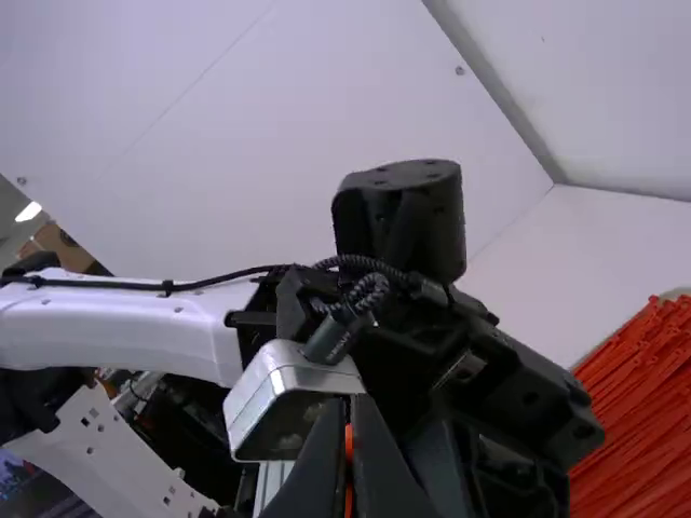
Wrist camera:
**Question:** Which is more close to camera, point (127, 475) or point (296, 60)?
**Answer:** Point (127, 475)

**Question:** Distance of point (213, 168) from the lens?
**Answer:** Around 78.5 cm

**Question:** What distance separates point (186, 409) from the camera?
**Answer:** Around 200.8 cm

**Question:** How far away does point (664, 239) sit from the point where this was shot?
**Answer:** Around 54.8 cm

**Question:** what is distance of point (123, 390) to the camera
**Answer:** Around 185.6 cm

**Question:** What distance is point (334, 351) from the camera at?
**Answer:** Around 15.0 cm

